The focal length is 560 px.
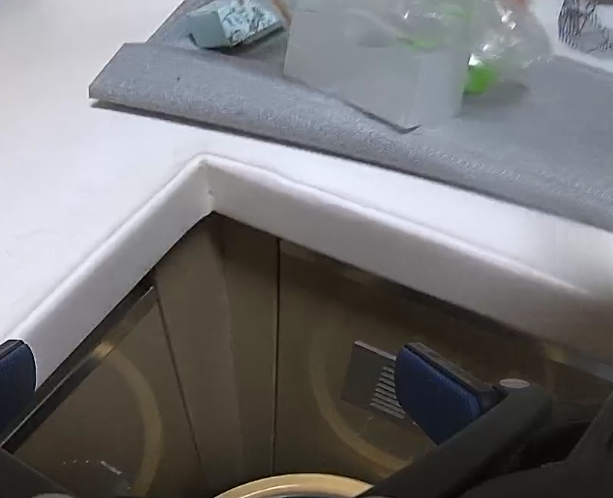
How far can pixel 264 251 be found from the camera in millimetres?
377

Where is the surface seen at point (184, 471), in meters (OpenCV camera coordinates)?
(-0.110, 0.213, 0.492)

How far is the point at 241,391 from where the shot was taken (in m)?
0.53

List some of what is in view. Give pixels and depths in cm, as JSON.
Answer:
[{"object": "grey mat", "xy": [608, 163], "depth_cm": 30.2}, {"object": "teal packet", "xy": [235, 21], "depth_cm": 37.6}]

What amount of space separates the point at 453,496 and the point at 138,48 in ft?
1.17

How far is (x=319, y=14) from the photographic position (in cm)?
30.1

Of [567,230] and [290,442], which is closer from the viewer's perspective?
[567,230]

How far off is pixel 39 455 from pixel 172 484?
22.5 cm

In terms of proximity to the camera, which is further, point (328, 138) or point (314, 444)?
point (314, 444)

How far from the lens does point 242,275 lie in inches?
15.93

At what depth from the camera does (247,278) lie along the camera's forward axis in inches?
15.99

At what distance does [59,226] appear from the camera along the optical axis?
27.3 centimetres

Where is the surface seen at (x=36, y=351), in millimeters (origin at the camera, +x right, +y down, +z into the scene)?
(-123, 50, 234)

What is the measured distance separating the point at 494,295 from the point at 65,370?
228 millimetres

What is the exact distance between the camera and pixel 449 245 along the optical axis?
27.4 centimetres

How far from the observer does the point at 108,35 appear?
441mm

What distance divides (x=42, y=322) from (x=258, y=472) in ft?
1.58

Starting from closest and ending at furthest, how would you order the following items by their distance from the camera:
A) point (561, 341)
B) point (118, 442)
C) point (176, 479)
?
point (561, 341)
point (118, 442)
point (176, 479)
